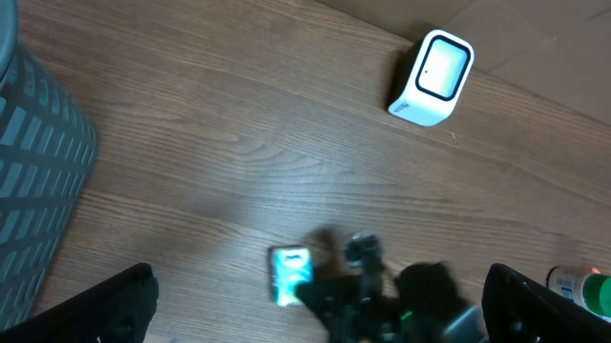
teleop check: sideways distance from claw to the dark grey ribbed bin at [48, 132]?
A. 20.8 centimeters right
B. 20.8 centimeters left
B.

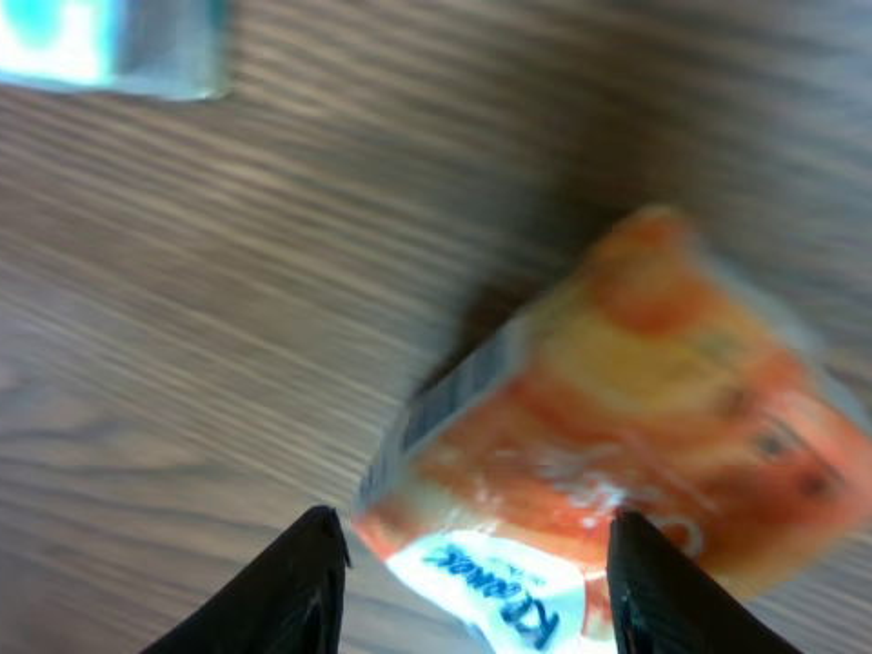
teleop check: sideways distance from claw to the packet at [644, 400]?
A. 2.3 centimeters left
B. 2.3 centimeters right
B.

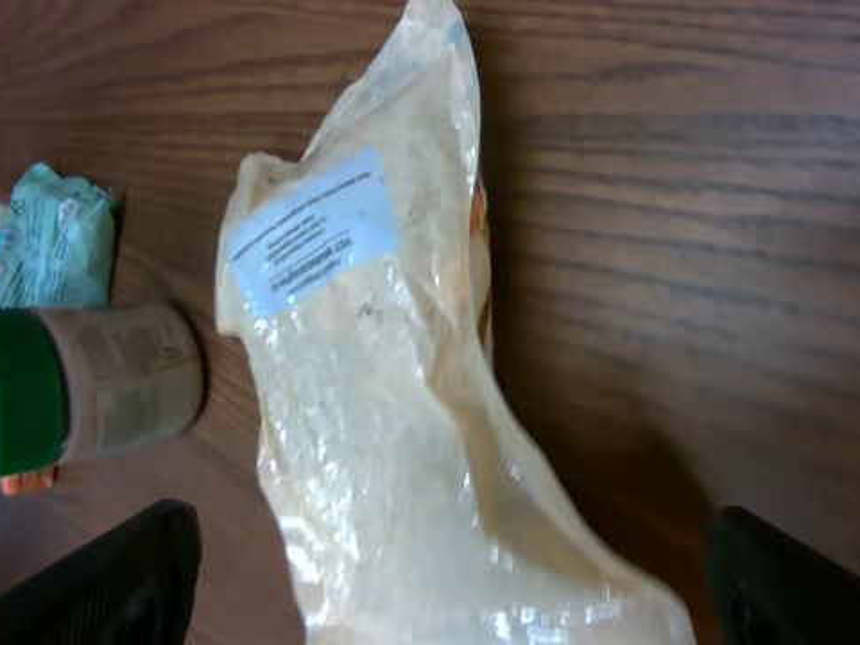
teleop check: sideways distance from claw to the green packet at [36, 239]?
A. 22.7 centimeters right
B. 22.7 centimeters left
B.

